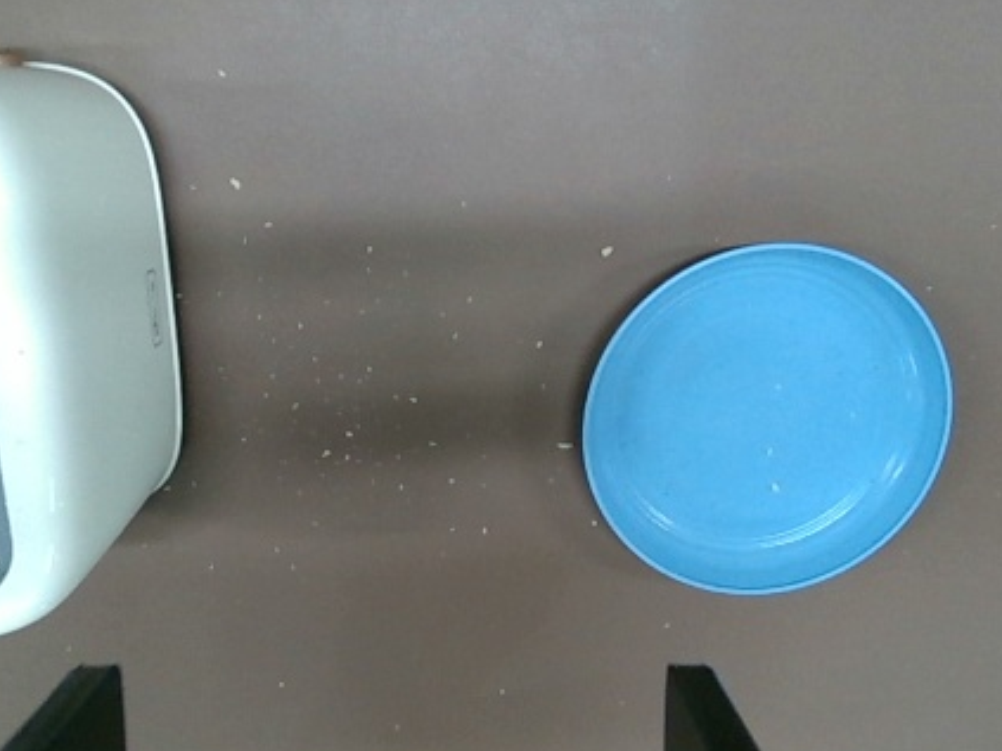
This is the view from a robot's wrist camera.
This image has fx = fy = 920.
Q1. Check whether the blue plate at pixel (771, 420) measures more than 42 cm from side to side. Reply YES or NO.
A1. NO

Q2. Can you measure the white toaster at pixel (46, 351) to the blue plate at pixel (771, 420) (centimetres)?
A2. ~36.9 cm

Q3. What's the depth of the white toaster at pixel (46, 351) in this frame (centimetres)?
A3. The camera is 33.4 cm from the white toaster at pixel (46, 351).

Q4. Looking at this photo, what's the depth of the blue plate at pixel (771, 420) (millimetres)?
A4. Looks like 506 mm.

